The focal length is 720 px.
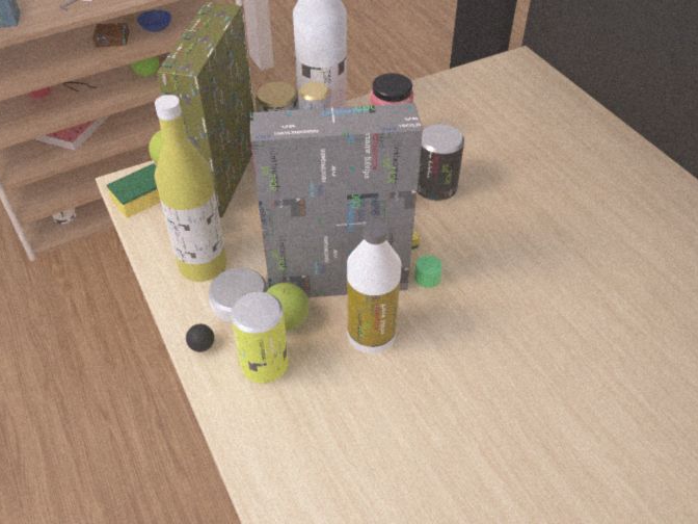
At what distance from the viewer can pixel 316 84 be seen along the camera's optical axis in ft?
4.00

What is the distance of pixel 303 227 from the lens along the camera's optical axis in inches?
38.04

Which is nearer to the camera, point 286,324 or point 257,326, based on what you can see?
point 257,326

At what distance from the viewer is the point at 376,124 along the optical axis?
873mm

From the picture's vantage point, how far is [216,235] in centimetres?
105.4

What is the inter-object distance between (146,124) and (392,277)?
1.54 metres

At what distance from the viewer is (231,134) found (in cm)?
116.9

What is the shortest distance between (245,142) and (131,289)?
105.8 cm

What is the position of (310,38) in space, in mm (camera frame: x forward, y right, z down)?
(1179, -64, -365)

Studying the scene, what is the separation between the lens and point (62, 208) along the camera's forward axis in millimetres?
2174

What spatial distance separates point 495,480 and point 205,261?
51.1 centimetres

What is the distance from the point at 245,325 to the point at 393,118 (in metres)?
0.31

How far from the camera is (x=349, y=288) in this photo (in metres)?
0.94

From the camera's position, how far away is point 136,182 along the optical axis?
1.20 m

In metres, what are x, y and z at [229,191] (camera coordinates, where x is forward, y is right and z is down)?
(1.203, -0.201, -0.117)

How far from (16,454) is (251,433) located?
1.15m

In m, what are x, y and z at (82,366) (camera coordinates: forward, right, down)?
(1.967, -0.730, 0.286)

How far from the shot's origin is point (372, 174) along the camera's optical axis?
0.91 metres

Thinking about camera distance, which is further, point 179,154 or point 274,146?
point 179,154

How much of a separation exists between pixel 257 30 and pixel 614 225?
6.549 feet
